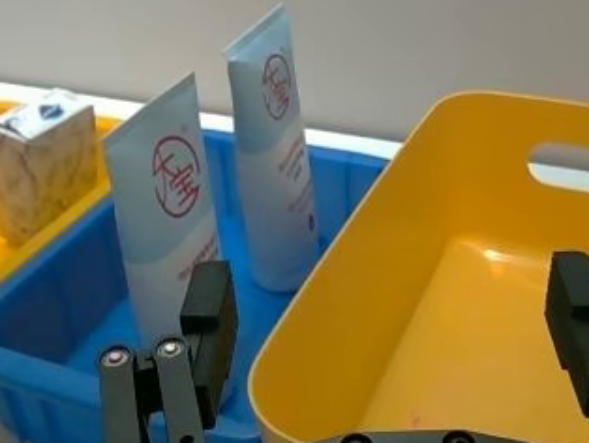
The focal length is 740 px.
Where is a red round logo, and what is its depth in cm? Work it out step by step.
Pixel: (177, 175)
Opposite edges: (176, 137), (176, 216)
Apparent size = 216 - 137 = 79 px
Physical size ≈ 3.5 cm
Depth = focal length · physical size / apparent size = 740 · 3.5 / 79 = 32.8 cm
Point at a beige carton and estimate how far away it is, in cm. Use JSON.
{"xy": [44, 166], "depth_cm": 47.2}
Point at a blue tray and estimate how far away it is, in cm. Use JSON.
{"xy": [74, 295], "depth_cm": 42.2}
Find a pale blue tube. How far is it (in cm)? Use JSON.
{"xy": [269, 143], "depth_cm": 40.9}
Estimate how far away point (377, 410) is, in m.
0.387
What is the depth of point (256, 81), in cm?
38.9
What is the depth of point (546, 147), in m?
0.615
